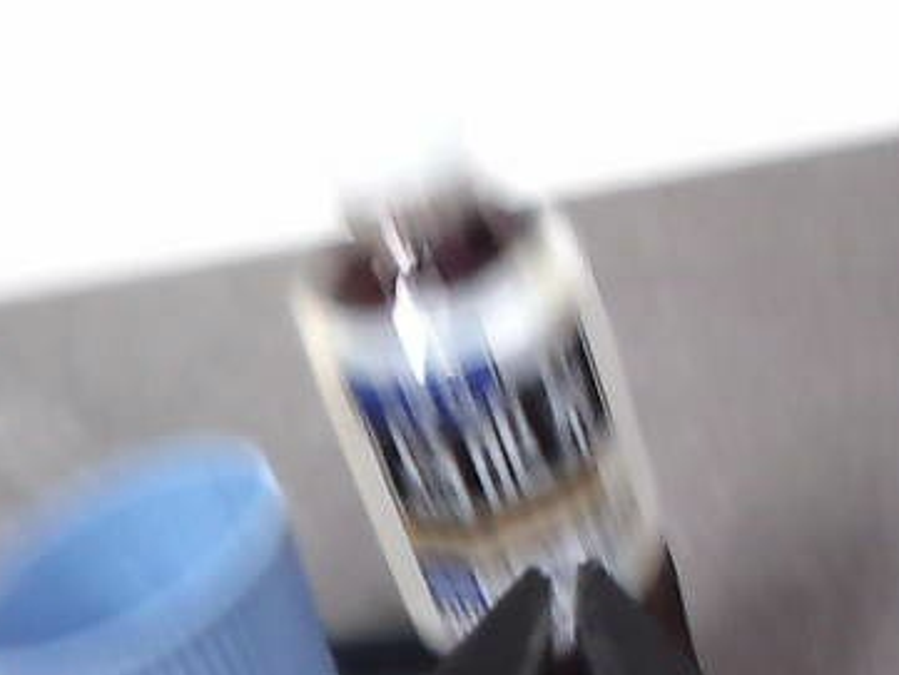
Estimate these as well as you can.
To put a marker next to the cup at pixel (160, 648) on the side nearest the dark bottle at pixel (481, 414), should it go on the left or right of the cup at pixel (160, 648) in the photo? right
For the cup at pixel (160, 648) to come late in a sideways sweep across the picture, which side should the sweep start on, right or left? right
